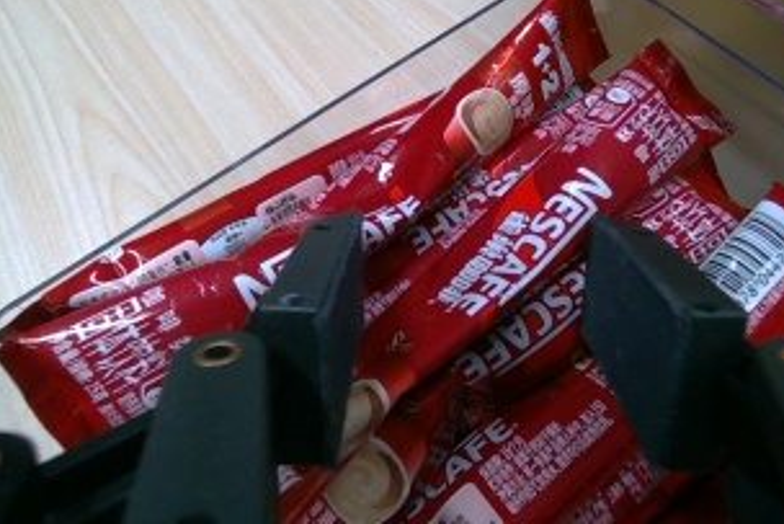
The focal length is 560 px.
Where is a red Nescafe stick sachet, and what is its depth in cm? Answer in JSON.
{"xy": [83, 362], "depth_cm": 9.3}
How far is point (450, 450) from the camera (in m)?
0.101
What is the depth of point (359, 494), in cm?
9.5
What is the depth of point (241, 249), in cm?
11.4
